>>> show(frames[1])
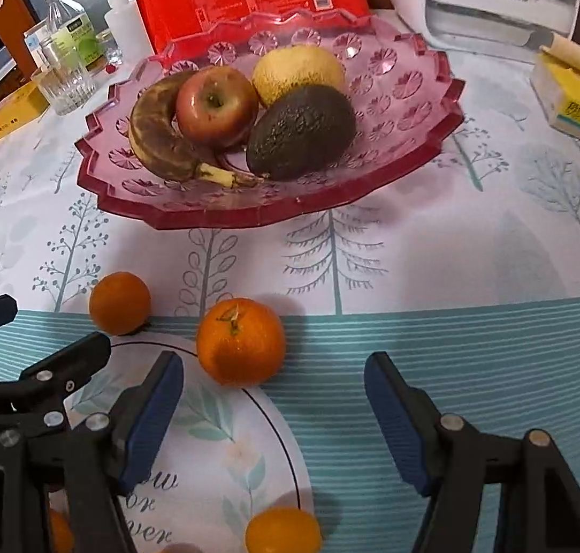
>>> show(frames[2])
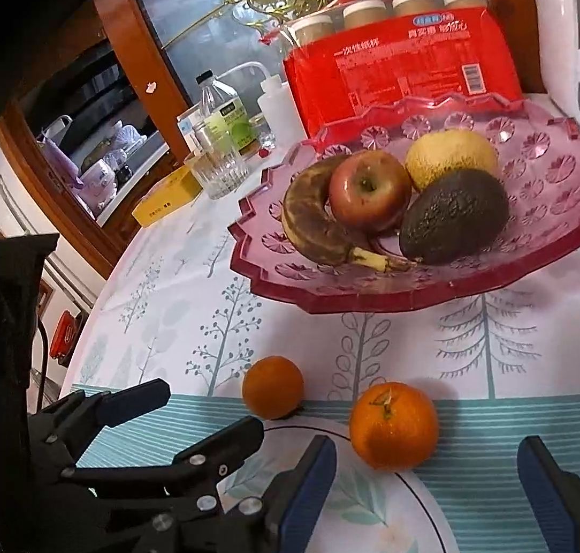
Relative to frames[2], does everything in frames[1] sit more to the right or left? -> Left.
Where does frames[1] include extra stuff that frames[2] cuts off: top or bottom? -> Bottom.
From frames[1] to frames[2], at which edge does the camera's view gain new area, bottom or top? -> Top.
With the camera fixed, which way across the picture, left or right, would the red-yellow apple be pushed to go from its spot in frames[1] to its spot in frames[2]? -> Right.
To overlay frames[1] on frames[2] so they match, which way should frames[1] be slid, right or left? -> Right.
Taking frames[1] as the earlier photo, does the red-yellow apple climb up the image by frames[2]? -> No.
